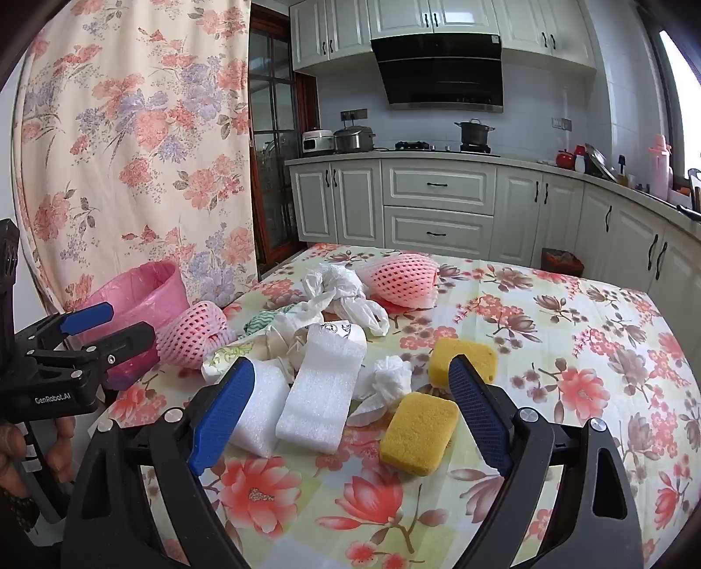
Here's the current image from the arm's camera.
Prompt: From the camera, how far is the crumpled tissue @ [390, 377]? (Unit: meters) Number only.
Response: 0.222

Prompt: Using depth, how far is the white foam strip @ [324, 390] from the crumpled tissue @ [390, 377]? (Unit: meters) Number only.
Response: 0.057

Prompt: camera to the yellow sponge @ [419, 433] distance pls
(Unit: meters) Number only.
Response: 0.180

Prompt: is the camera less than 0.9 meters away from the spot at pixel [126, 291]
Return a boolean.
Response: True

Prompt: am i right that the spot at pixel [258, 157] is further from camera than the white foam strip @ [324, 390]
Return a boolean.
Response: True

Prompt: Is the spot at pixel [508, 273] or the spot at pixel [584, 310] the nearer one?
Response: spot at pixel [584, 310]

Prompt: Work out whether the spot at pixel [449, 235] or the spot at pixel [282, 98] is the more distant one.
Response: spot at pixel [282, 98]

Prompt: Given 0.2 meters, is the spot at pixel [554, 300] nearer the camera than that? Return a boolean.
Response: False

